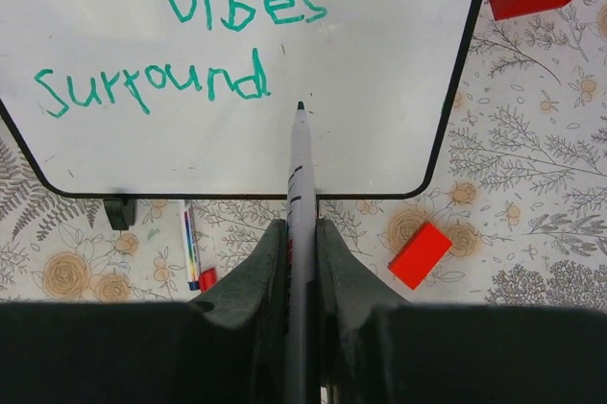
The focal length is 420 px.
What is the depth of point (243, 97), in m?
0.27
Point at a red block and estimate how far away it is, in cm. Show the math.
Location: (428, 245)
Edge pixels: (400, 278), (440, 232)
Size in the image = √((440 − 400)² + (278 − 232)²) = 61 px
Physical size ≈ 5.0 cm
Distance from the camera = focal length × physical size ÷ size in the image = 420 × 5.0 ÷ 61 = 34.4 cm
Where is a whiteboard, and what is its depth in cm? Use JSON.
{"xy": [155, 48], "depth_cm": 24.3}
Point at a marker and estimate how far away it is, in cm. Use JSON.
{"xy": [302, 206], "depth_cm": 13.7}
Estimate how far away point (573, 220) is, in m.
0.35
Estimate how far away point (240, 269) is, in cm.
9.8
